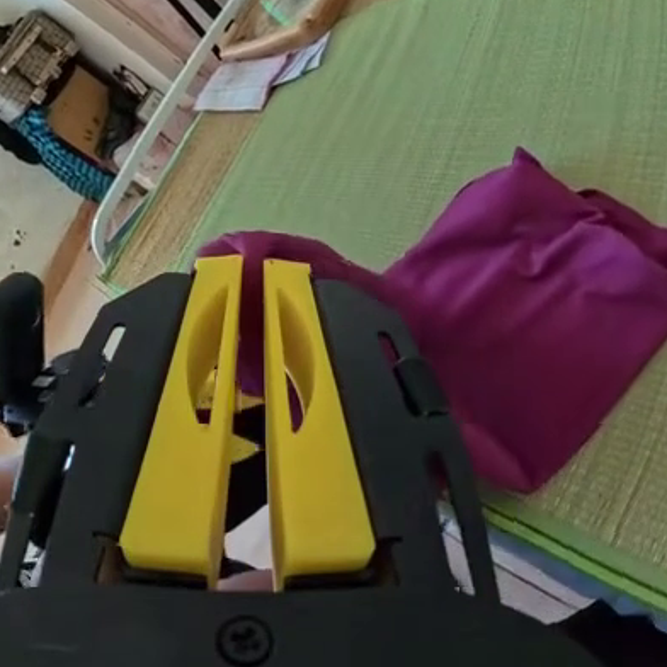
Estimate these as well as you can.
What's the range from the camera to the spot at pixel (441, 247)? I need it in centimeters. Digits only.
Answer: 46.6
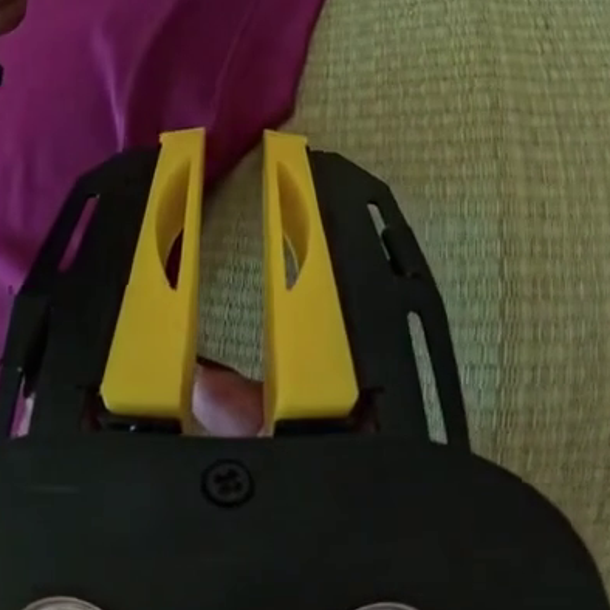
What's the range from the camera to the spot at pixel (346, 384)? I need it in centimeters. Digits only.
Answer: 7.2
